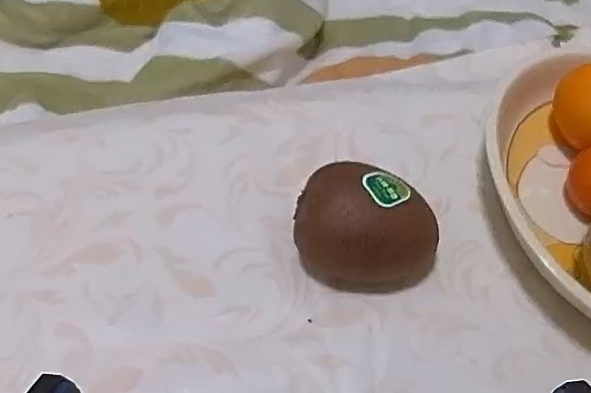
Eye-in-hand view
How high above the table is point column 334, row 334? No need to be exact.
Its height is 0 inches.
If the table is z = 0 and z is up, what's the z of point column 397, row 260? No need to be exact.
Its height is 1 inch.
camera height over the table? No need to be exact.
The camera is at 9 inches.
